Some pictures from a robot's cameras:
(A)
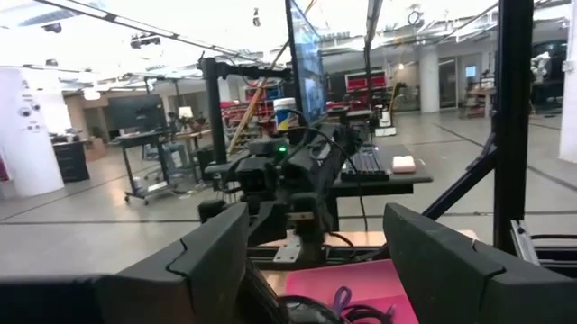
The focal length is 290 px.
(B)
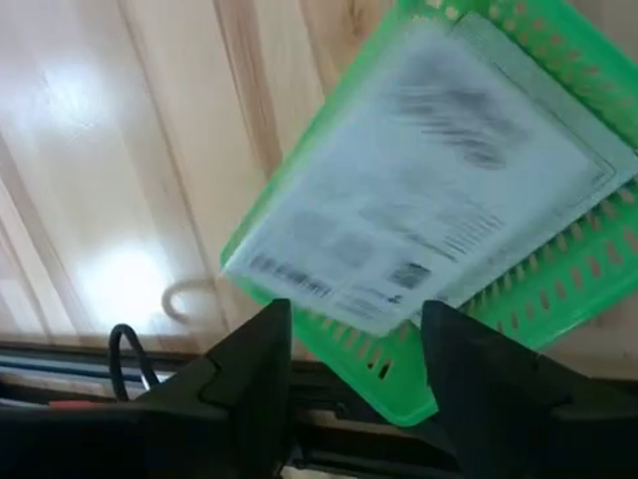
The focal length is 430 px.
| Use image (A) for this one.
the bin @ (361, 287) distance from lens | 0.51 metres |
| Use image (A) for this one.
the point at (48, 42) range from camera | 4.07 metres |
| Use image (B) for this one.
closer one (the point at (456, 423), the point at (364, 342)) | the point at (456, 423) |
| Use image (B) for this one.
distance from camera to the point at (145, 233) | 0.29 metres |
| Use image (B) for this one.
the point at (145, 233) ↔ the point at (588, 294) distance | 0.26 metres |
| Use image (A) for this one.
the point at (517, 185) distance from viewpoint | 0.50 metres |
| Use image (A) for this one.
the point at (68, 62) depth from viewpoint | 4.31 metres |
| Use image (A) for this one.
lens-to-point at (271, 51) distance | 4.68 metres |
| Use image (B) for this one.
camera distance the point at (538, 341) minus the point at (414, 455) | -0.11 metres |
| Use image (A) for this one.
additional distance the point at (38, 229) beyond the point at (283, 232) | 2.96 metres |
